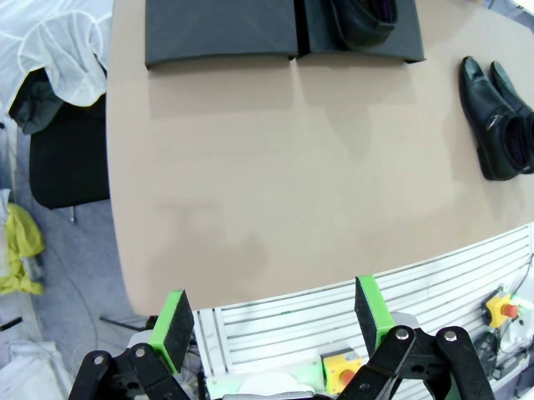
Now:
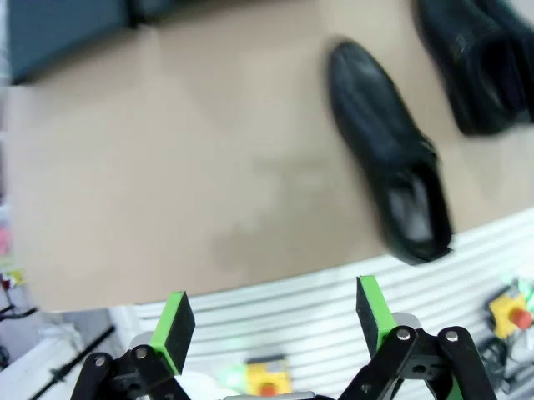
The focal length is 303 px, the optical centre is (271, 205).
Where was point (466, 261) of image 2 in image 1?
[472, 270]
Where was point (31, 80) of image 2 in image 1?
[155, 71]
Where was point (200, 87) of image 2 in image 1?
[338, 123]
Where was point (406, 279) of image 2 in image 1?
[434, 283]
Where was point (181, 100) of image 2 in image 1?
[324, 129]
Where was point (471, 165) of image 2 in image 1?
[488, 197]
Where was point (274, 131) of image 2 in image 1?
[387, 164]
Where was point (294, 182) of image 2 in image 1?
[398, 201]
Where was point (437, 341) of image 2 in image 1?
on the gripper
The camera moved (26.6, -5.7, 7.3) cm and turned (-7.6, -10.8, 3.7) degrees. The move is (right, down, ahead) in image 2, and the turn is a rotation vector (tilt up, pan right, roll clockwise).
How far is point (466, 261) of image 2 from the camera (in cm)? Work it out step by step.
In image 1: (472, 270)
Lens distortion: too large to triangulate
Depth ≈ 48.7 cm
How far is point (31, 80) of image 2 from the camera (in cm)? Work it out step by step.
In image 1: (155, 71)
Lens distortion: too large to triangulate
Depth ≈ 34.3 cm
